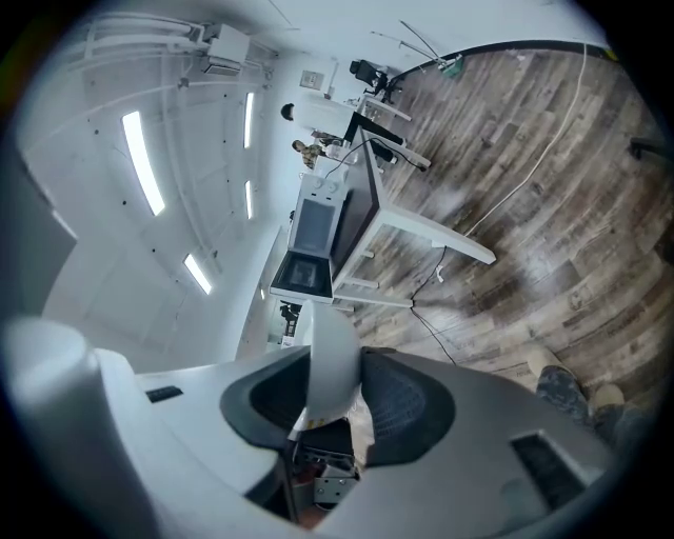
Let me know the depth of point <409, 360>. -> 0.074 metres from the camera.
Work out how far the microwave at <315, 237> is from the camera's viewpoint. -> About 0.872 metres from the camera.
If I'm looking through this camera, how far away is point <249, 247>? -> 4.476 metres, roughly.
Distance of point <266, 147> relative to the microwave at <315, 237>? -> 4.489 metres or so.
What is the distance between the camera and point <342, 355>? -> Close to 0.093 metres.
